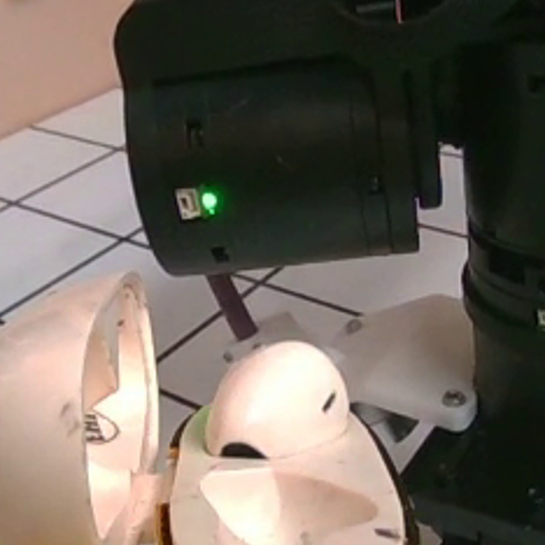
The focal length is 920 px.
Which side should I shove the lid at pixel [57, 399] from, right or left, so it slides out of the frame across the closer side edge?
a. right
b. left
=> a.
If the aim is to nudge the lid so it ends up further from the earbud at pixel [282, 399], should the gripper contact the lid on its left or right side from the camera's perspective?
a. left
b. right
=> b.
